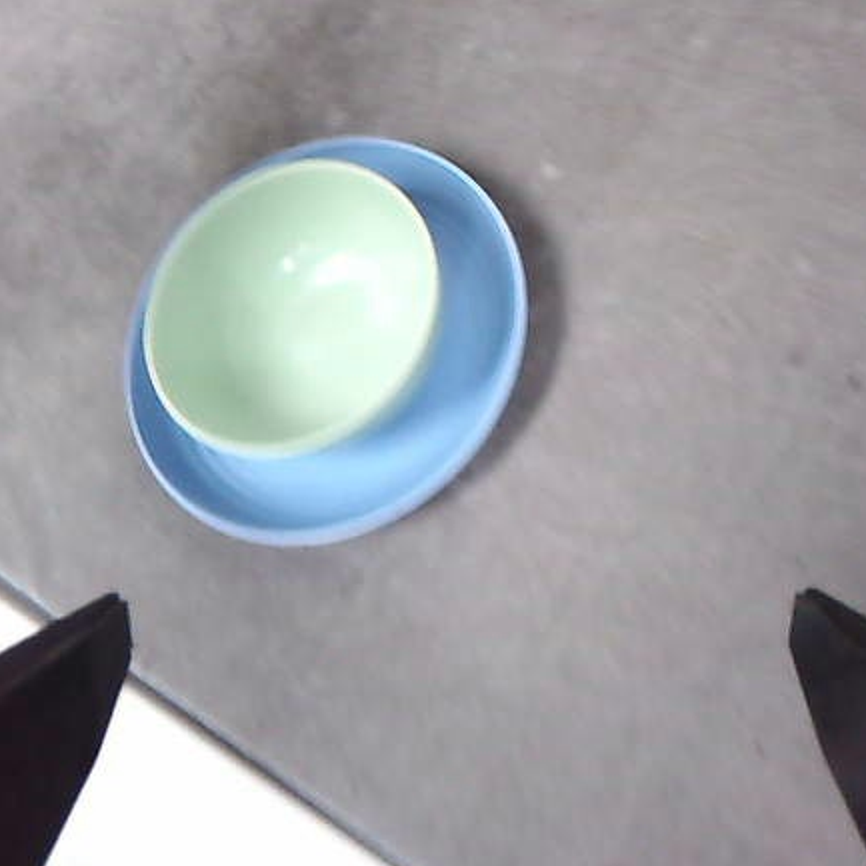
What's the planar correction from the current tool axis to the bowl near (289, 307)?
Left by 0.083 metres, then down by 0.042 metres
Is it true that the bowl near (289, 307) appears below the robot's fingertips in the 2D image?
No
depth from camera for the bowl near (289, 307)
0.437 metres
